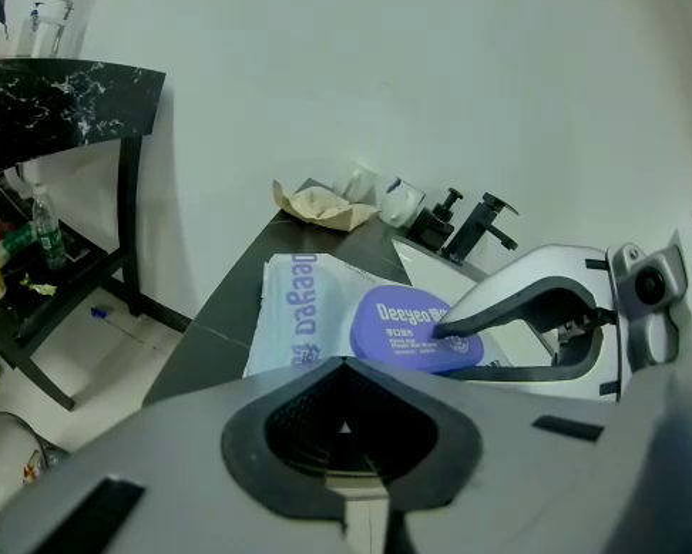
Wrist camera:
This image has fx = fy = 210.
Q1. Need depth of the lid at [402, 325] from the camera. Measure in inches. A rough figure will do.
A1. Depth: 5 in.

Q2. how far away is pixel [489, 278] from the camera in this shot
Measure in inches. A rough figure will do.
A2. It's about 4 in away.

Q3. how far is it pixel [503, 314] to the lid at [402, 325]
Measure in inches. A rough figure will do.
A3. 2 in or so.

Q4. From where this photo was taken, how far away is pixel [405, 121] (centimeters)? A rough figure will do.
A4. The camera is 37 cm from pixel [405, 121].

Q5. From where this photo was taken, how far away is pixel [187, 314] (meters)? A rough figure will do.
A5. Roughly 0.68 m.

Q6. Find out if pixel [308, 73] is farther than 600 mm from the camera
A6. no

